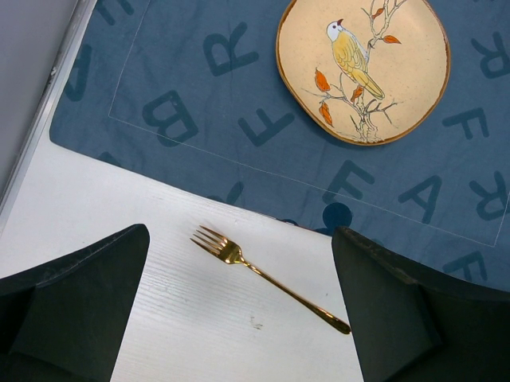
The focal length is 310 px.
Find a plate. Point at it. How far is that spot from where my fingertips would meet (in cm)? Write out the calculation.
Where the fingertips would meet: pixel (240, 231), depth ≈ 14.9 cm
Plate: pixel (362, 67), depth ≈ 35.6 cm
Forward = object depth - fingertip depth = 35.6 - 14.9 = 20.7 cm
Right of the fingertips ≈ 13.4 cm
Down from the fingertips ≈ -16.6 cm
Distance = √(forward² + right² + down²) = √(20.7² + 13.4² + (-16.6)²) = 29.7 cm
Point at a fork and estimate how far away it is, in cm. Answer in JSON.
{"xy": [263, 274], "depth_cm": 34.4}
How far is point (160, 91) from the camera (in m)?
0.33
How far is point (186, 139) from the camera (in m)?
0.34
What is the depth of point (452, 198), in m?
0.37
